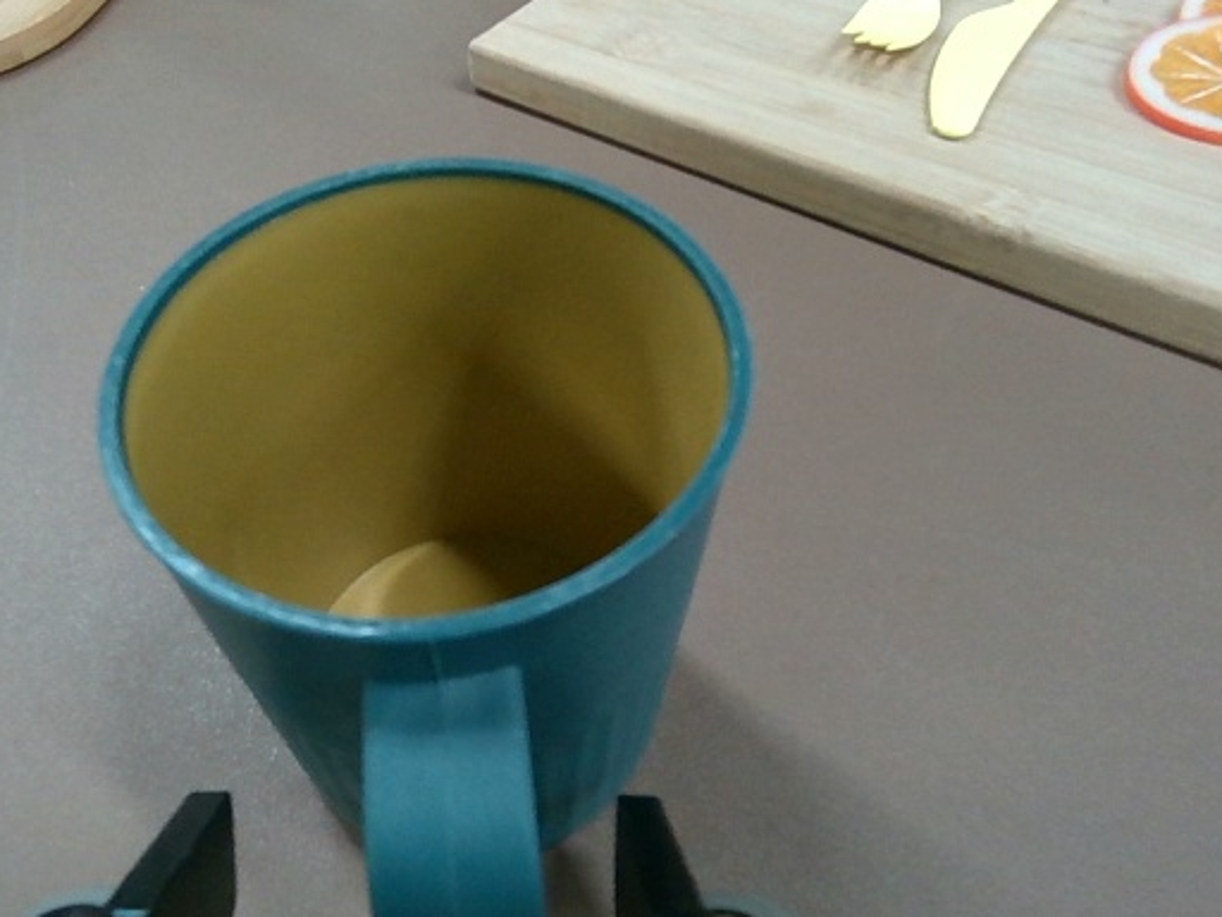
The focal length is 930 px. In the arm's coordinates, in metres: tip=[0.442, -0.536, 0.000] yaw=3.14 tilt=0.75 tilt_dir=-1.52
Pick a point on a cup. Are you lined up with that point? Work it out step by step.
Cup: pixel (428, 407)
Where the gripper would land if it went straight down: (422, 869)
Gap right in the image ≈ 0.004 m
Gap up in the image ≈ 0.077 m
Image right, in the arm's axes = (cos(yaw), sin(yaw)) = (cos(3.14), sin(3.14)) = (-1.000, 0.002)
Image up, in the arm's axes = (-sin(yaw), cos(yaw)) = (-0.002, -1.000)
Move = gap right × image right + gap up × image up = 0.004 × (-1.000, 0.002) + 0.077 × (-0.002, -1.000) = (-0.004, -0.077) m
Goal = tip + move = (0.442, -0.536) + (-0.004, -0.077) = (0.438, -0.613) m
Distance to move = √((-0.004)² + (-0.077)²) = 0.077 m
Lined up (within 0.02 m)? 0.077 ≥ 0.02, so no
